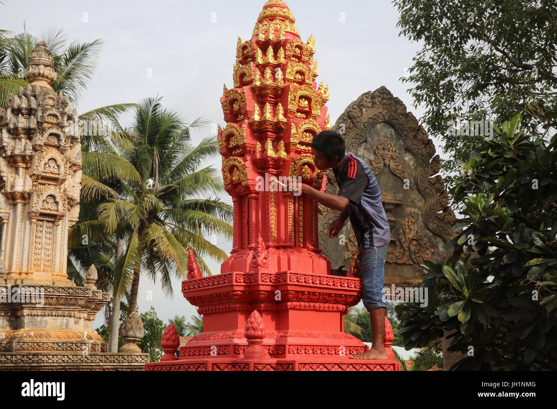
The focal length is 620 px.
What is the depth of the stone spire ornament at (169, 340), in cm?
559.0
